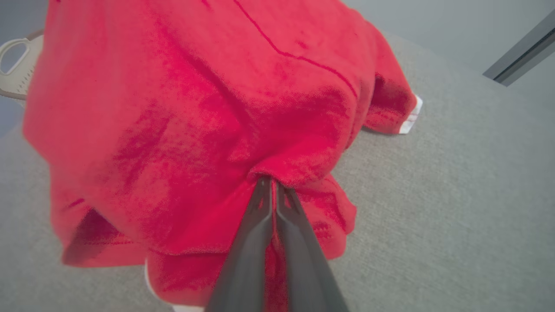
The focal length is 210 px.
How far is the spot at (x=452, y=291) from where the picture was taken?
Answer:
That's 11.5 centimeters.
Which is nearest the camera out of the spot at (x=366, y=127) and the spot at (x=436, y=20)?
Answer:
Going with the spot at (x=366, y=127).
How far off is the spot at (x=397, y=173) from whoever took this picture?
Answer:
14.4 centimeters.
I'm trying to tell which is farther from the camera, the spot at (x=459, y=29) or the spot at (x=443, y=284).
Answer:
The farther one is the spot at (x=459, y=29).
